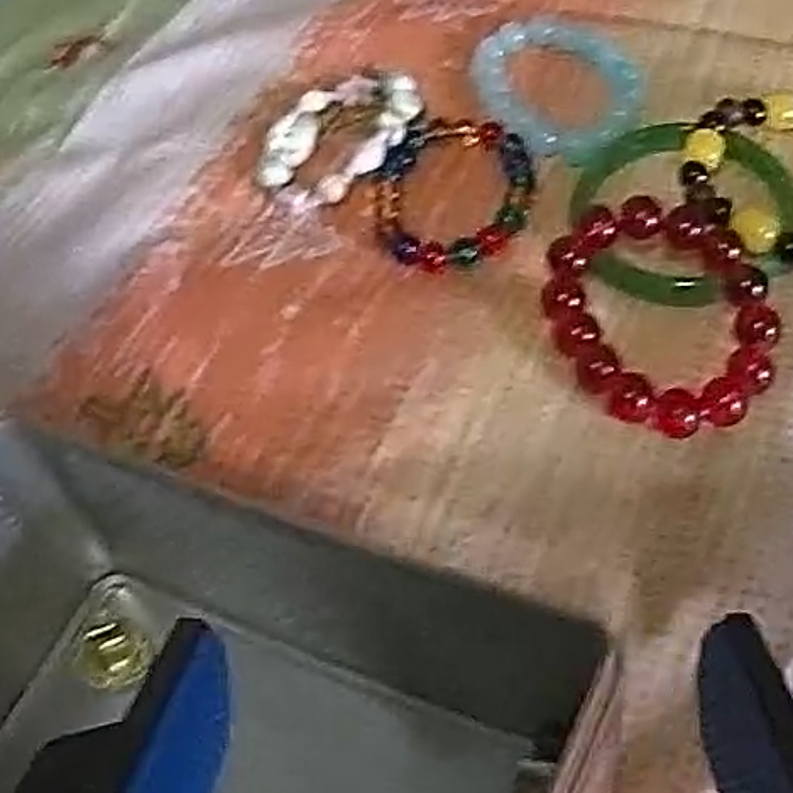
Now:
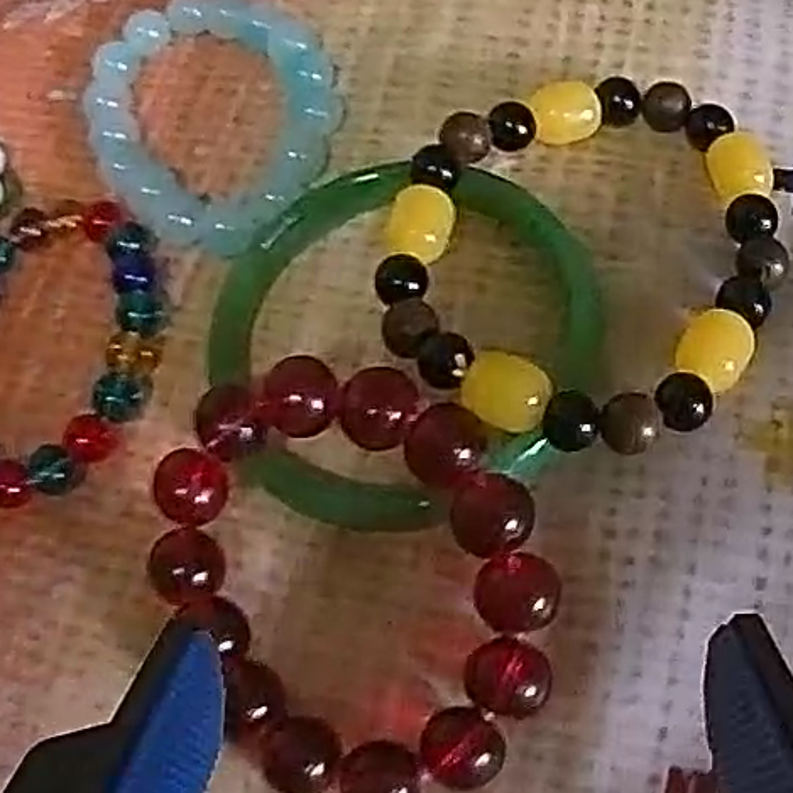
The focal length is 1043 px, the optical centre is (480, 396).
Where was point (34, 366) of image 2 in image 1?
[443, 202]
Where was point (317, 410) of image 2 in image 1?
[651, 223]
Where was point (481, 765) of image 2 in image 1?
[734, 411]
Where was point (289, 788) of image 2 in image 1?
[623, 415]
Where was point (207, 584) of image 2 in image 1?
[578, 305]
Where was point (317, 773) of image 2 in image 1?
[642, 404]
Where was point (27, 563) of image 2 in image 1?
[447, 299]
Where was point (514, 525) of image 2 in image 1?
[758, 290]
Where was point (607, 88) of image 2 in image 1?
out of view
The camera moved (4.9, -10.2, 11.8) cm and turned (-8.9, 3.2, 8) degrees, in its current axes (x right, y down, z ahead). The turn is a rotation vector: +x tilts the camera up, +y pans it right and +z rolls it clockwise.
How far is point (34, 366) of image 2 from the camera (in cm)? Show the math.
Same point in image 1: (443, 202)
Lens distortion: too large to triangulate
Depth by eye ~ 19.5 cm
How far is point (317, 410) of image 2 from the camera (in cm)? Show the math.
Same point in image 1: (651, 223)
Lens distortion: small
Without the rotation = (651, 223) rotated by (8.9, -3.2, -8) degrees = (559, 34)
Disparity in y = 34 - 410 = -376 px
Pixels from centre = 34 - 396 = -362 px
Depth = (focal length * move down - pixels from centre * move ahead) / disparity = (1043 * (-10.2) - (-362) * 11.8) / (-376) = (-10638.6 - (-4271.6)) / (-376) = -6367 / (-376) = 16.9 cm
